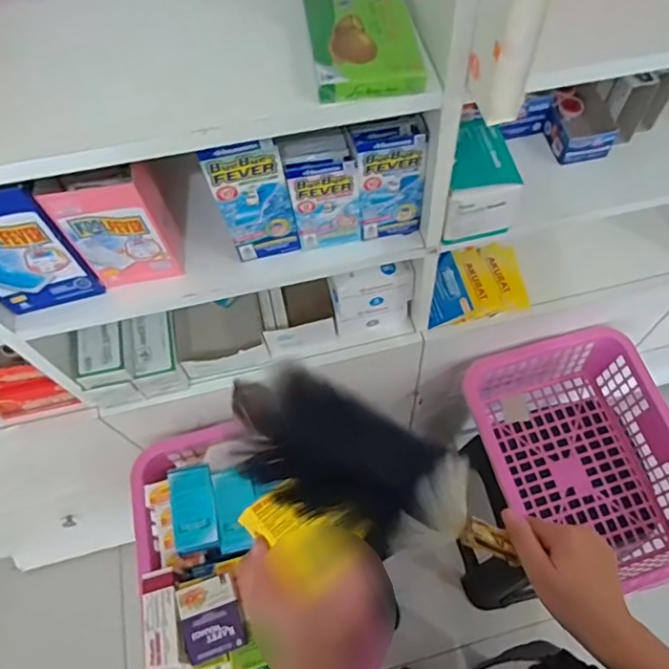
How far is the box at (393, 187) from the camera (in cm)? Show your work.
Opposite edges: (387, 122), (387, 237)
True size ≈ 12.8 cm
Apparent size = 237 - 122 = 115 px
Focal length ≈ 550 px
Distance = focal length · true size / apparent size = 550 · 12.8 / 115 = 61.2 cm
